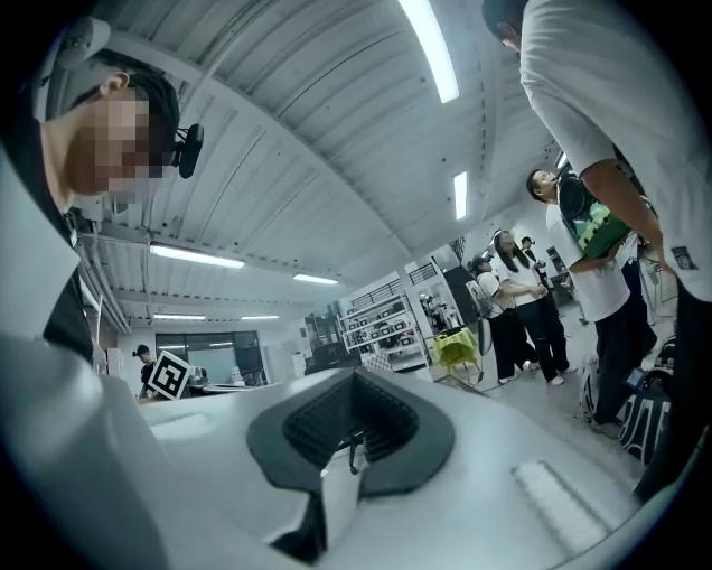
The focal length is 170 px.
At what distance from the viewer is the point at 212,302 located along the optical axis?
328.5cm

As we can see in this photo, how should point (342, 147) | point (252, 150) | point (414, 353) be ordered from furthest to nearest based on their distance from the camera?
point (414, 353), point (342, 147), point (252, 150)

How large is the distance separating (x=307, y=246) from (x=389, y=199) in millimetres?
1585

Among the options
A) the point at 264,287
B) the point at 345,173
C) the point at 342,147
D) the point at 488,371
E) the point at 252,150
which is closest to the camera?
the point at 252,150

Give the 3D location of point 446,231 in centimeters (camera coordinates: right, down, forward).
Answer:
(232.6, -138.6, 394.6)

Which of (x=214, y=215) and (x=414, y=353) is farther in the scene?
(x=414, y=353)

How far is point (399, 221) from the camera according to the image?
117.96 inches

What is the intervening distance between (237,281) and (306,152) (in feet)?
9.585

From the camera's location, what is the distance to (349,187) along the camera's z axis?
1768 mm

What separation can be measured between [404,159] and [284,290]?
3872mm

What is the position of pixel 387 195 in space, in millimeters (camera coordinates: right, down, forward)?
(472, -1321, 2291)

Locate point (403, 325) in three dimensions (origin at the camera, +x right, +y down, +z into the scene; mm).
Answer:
(1182, 1003, 4043)

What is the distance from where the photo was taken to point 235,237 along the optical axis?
2058 millimetres

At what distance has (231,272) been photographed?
269.2 centimetres

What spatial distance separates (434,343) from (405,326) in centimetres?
163.1

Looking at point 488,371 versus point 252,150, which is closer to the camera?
point 252,150

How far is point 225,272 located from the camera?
2.630 m

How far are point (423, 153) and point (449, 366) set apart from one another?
3060mm

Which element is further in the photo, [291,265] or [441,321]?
[441,321]

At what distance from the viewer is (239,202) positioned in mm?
1589

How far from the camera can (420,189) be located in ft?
7.671

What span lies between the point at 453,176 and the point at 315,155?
1.656 m

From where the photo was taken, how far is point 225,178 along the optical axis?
4.173 feet
